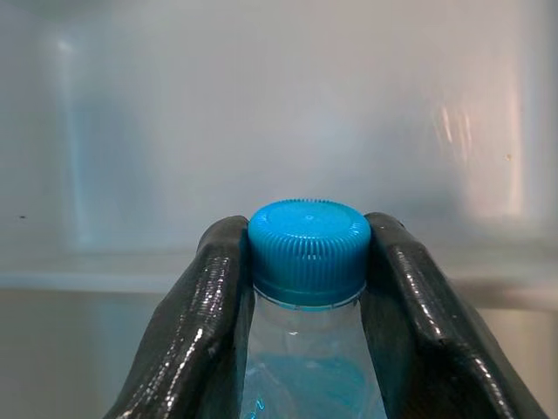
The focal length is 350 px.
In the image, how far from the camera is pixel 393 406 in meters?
0.068

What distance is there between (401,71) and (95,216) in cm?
22.3

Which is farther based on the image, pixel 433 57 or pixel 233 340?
pixel 433 57

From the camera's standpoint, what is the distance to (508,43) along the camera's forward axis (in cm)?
15.0

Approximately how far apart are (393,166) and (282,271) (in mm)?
114

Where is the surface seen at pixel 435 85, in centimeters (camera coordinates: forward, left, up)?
(16.0, -7.3, 5.6)

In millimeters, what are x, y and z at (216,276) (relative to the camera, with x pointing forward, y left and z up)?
(68, 11, -13)

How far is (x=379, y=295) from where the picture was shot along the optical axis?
0.076 metres

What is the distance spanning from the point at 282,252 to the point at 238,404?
0.031 meters

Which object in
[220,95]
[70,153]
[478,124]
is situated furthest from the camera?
[70,153]

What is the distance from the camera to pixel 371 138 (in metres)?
0.175

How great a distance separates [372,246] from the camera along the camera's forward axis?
0.264ft

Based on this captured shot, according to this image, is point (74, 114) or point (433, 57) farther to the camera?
point (74, 114)

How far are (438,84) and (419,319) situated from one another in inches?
5.26

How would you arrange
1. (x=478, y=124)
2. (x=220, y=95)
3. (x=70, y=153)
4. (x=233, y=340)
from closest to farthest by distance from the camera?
1. (x=233, y=340)
2. (x=478, y=124)
3. (x=220, y=95)
4. (x=70, y=153)

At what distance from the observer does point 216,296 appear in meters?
0.064

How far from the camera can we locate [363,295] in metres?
0.088

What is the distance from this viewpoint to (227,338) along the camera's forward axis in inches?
2.37

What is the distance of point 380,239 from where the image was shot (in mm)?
77

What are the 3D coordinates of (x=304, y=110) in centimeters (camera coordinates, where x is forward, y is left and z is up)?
(18.9, -1.5, 5.2)

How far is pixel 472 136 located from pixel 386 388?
0.420 ft

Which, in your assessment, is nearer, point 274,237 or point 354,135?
point 274,237
